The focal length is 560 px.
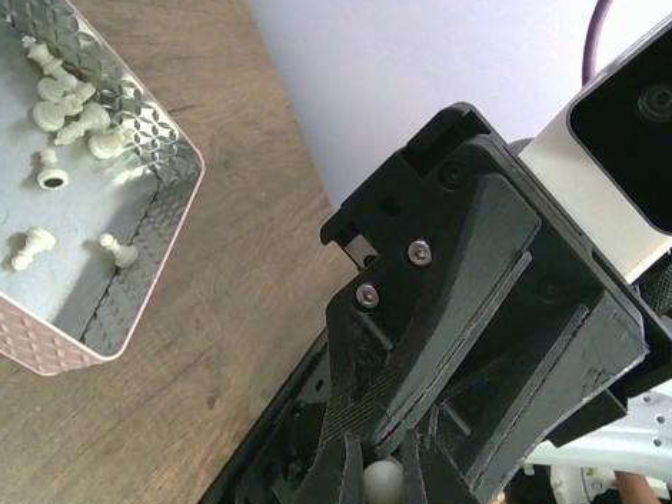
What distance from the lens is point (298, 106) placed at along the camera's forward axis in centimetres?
69.9

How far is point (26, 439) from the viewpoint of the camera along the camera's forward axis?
0.30m

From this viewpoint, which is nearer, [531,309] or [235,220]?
[531,309]

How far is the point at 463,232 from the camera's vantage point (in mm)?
124

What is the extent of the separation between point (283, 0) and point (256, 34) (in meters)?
0.07

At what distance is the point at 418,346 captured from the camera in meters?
0.11

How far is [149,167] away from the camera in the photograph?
416 mm

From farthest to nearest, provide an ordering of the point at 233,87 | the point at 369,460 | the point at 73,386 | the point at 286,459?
the point at 233,87 → the point at 286,459 → the point at 73,386 → the point at 369,460

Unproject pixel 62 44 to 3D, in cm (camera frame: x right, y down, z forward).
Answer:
(-16.6, -12.6, 35.5)

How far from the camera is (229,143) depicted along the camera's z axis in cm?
52.4

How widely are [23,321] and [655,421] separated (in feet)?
1.34

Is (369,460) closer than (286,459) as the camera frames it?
Yes

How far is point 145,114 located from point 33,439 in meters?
0.21

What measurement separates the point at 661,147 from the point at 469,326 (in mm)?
62

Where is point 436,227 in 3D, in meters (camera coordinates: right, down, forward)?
(0.027, -0.006, 0.146)

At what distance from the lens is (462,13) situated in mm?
598

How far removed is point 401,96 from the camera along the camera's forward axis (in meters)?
0.65

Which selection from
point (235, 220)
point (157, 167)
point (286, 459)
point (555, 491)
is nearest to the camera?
point (157, 167)

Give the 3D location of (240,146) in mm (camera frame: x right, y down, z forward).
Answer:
(-89, -100, 539)

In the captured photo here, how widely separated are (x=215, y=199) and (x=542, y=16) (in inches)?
15.20

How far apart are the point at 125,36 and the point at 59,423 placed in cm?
28.7

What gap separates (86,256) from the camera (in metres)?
0.36
